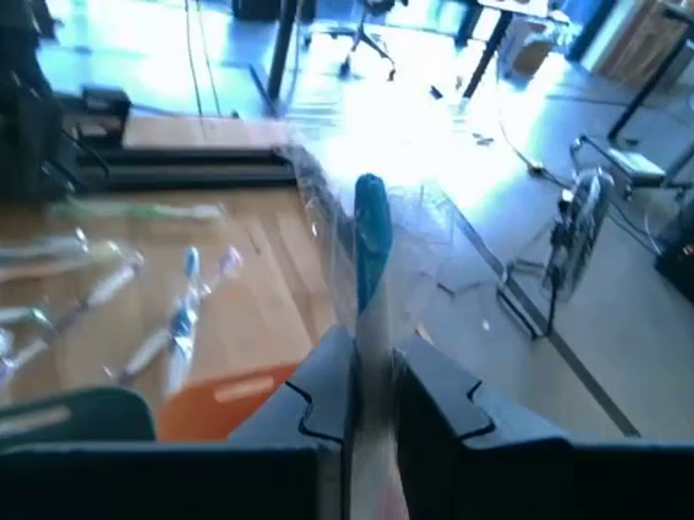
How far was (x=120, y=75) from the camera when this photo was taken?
247.4 cm

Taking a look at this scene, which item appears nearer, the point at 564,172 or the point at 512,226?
the point at 512,226

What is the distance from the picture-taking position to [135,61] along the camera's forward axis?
264.3 centimetres

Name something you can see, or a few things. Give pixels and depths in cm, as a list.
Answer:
- blue toothbrush [366,246]: 9.2 cm
- wrapped shaft [363,335]: 8.9 cm

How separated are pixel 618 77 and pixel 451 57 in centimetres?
223.4

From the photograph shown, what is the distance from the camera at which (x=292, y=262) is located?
0.554 meters

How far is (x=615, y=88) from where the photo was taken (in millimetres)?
5015

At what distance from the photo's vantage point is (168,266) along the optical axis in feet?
1.620

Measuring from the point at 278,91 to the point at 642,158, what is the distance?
2553 mm

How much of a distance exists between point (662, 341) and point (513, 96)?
8.461ft

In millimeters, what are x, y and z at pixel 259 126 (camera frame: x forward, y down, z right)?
(748, -215, -141)

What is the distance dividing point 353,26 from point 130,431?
3764 millimetres

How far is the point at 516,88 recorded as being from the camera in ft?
13.750

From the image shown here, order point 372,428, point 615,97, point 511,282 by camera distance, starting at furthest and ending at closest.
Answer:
1. point 615,97
2. point 511,282
3. point 372,428

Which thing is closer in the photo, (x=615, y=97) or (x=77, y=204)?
(x=77, y=204)

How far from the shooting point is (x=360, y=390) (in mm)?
85

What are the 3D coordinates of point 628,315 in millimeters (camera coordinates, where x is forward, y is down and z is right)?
(2190, 257, 1292)

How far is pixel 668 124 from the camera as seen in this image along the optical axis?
163.04 inches
